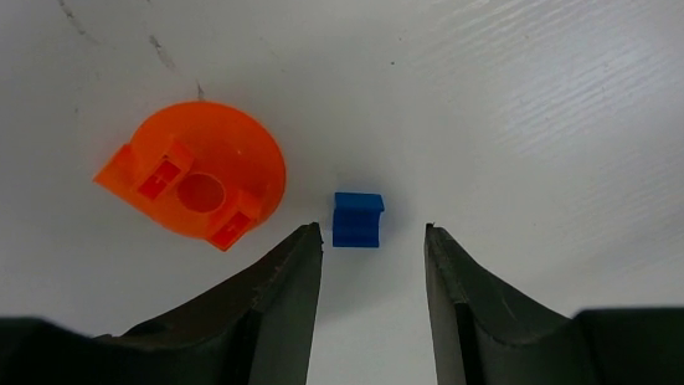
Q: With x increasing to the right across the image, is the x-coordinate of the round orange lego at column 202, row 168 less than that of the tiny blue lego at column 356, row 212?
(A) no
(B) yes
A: B
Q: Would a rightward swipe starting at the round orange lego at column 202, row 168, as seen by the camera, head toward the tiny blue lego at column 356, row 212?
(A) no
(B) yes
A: B
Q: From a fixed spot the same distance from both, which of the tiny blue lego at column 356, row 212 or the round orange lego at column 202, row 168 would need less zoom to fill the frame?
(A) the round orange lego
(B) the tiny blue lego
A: A
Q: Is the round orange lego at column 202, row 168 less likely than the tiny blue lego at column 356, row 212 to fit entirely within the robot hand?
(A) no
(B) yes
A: B
